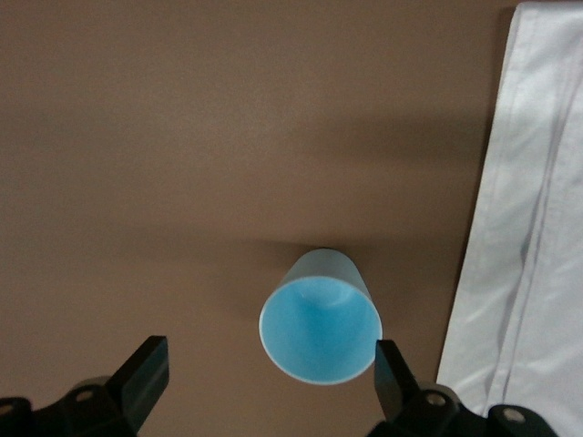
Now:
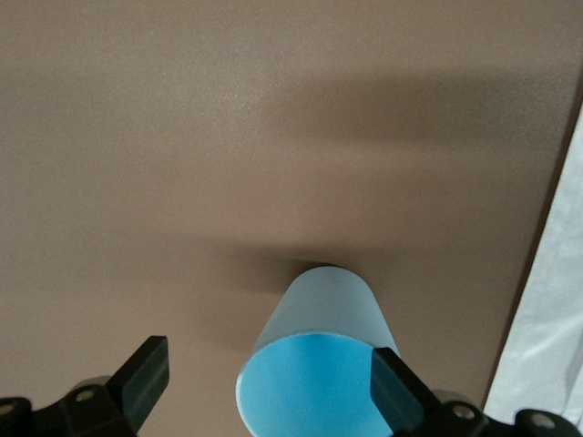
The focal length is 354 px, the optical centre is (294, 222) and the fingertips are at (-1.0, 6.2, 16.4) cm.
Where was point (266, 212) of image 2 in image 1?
[274, 210]
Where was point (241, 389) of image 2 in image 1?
[263, 327]
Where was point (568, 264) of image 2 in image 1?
[491, 249]
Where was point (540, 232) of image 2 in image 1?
[470, 226]
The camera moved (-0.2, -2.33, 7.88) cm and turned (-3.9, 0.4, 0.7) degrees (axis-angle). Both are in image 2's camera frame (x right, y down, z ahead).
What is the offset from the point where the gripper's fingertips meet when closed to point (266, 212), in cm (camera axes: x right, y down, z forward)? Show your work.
Same point in image 1: (274, 210)
Lens distortion: small
Without the rotation = (274, 210) rotated by (3.9, -0.4, -0.7) degrees = (271, 186)
Disparity in y = 186 - 212 = -26 px
Pixels from centre = 186 - 222 = -36 px
Depth = (focal length × move down - pixels from centre × move ahead) / disparity = (354 × (-2.33) - (-36) × 7.88) / (-26) = (-824.82 - (-283.68)) / (-26) = -541.14 / (-26) = 20.8 cm
Right of the camera = (x - centre x) × depth / focal length = (266 - 294) × 20.8 / 354 = -1.6 cm
Down from the camera = (y - centre y) × depth / focal length = (212 - 222) × 20.8 / 354 = -0.6 cm
From the fingertips = (right, down, depth) - fingertips = (-1.6, -0.6, 20.8) - (-1.0, 6.2, 16.4) = (-0.6, -6.8, 4.4) cm
Would closing now pinch that exact spot? no
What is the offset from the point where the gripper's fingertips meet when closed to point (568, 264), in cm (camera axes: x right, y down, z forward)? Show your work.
Same point in image 1: (491, 249)
Lens distortion: small
Without the rotation = (491, 249) rotated by (3.9, -0.4, -0.7) degrees = (487, 222)
Disparity in x = 487 - 568 = -81 px
Pixels from centre = 487 - 294 = 193 px
Depth = (focal length × move right - pixels from centre × move ahead) / disparity = (354 × (-0.2) - 193 × 7.88) / (-81) = (-70.8 - 1520.84) / (-81) = -1591.64 / (-81) = 19.6 cm
Right of the camera ≈ 15.4 cm
Down from the camera ≈ 2.4 cm
From the fingertips = (right, down, depth) - fingertips = (15.4, 2.4, 19.6) - (-1.0, 6.2, 16.4) = (16.4, -3.8, 3.2) cm
Would closing now pinch that exact spot? no
